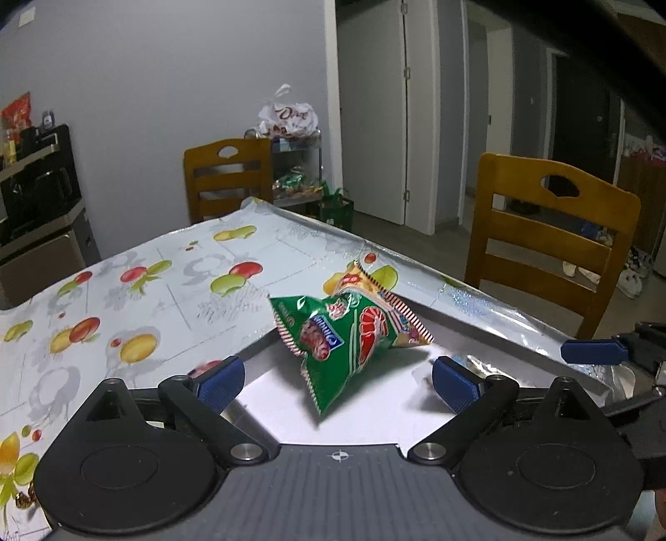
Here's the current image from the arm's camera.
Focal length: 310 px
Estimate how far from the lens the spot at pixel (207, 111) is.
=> The camera is 118.0 centimeters from the spot at pixel (207, 111).
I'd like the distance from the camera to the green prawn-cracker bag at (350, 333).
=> Close to 24.5 centimeters.
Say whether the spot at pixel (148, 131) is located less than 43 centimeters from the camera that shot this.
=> Nope
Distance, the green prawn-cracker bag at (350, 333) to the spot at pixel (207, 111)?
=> About 140.0 centimeters apart.
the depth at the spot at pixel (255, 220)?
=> 64.8 centimeters.
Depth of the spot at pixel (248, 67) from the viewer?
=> Around 118.0 centimeters.
